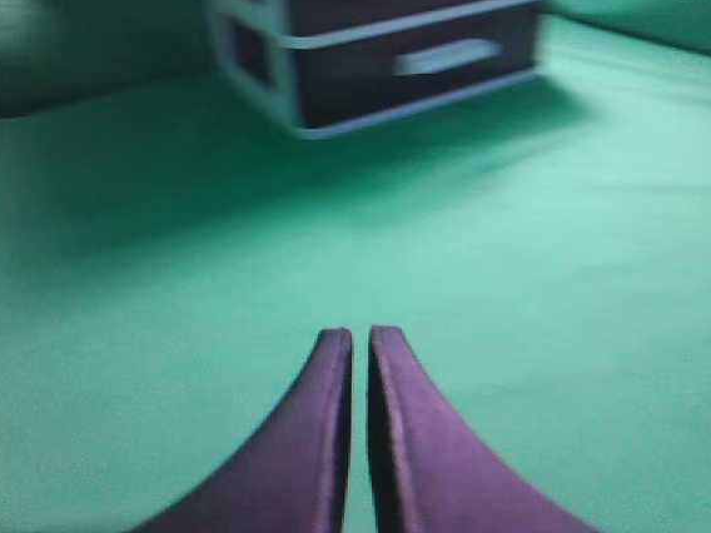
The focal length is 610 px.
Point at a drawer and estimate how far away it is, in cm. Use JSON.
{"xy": [356, 79], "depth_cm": 61.7}
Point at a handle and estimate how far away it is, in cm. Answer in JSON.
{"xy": [465, 51], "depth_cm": 66.5}
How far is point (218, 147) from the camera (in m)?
0.62
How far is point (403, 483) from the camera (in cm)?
6.9
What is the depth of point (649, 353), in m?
0.37
